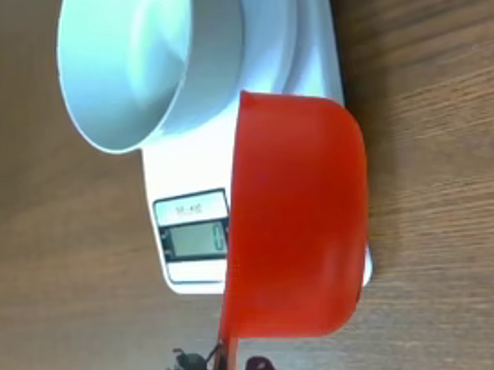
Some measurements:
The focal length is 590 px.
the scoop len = 0.04 m
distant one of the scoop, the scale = the scale
